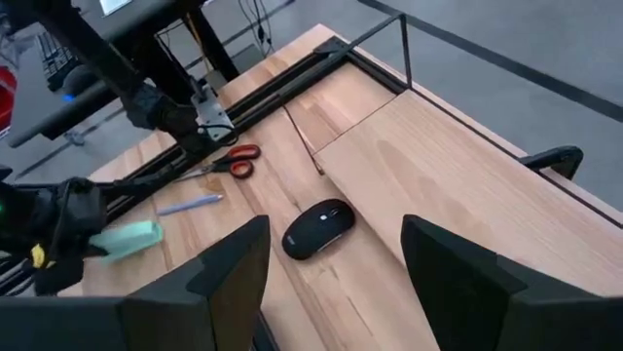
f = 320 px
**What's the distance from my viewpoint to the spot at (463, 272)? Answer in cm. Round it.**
7

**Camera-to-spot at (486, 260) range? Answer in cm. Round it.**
7

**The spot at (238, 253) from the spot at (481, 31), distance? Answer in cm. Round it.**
223

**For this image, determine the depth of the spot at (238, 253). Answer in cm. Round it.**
8

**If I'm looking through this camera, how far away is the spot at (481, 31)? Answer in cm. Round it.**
185

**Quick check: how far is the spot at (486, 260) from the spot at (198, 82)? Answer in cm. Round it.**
81

